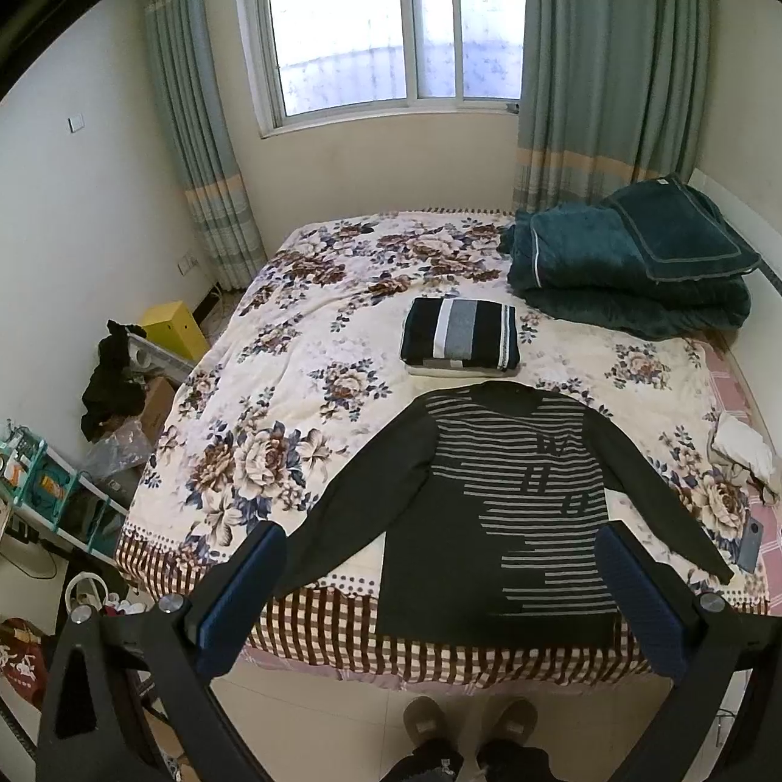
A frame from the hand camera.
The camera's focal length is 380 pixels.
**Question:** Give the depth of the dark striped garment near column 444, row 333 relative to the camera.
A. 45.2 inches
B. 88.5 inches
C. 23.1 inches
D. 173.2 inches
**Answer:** C.

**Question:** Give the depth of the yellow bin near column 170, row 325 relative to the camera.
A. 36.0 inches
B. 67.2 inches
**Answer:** A.

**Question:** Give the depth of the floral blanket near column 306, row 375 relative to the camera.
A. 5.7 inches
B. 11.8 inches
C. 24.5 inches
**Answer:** C.

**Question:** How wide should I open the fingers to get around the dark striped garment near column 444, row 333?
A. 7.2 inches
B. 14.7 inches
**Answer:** A.

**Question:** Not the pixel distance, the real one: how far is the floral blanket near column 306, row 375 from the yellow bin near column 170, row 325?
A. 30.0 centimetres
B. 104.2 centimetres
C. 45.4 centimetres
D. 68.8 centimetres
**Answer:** D.

